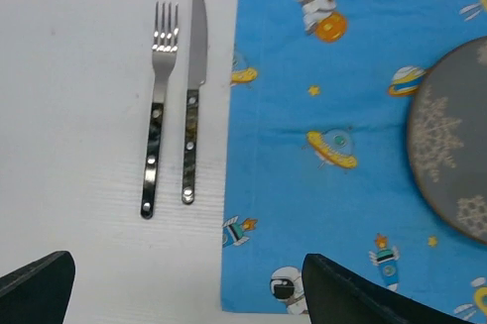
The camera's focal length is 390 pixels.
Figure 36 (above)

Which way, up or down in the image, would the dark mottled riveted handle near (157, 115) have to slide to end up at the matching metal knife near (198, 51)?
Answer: up
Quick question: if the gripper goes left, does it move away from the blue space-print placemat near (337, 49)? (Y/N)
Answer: Y
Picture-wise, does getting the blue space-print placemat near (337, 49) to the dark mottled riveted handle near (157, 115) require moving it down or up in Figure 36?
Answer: down
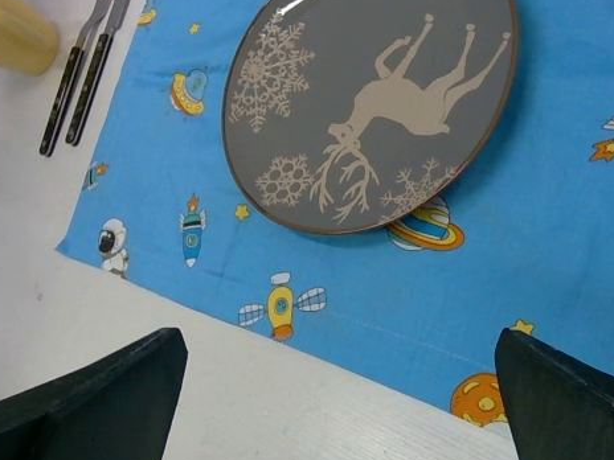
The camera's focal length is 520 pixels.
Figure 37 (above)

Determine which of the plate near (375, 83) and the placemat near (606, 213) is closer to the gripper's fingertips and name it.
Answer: the placemat
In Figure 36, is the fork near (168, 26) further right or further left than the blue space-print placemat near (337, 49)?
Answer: left
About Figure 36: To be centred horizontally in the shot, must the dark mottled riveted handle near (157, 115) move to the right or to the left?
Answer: right
